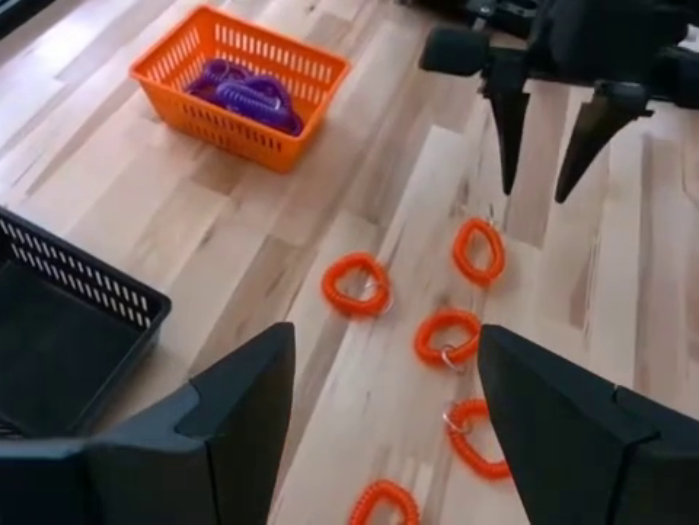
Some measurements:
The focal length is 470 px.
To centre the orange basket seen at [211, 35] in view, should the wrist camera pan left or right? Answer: left
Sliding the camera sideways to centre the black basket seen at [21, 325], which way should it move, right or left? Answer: left
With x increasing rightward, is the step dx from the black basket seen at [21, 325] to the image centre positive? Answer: yes
